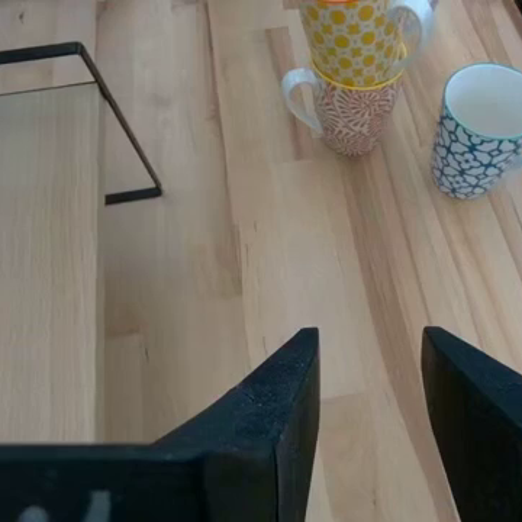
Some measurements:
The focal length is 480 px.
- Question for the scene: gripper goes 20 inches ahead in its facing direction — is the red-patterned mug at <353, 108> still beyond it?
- No.
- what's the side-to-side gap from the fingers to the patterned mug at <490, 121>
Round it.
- Right: 5 inches.
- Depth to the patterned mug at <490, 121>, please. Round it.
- 16 inches.
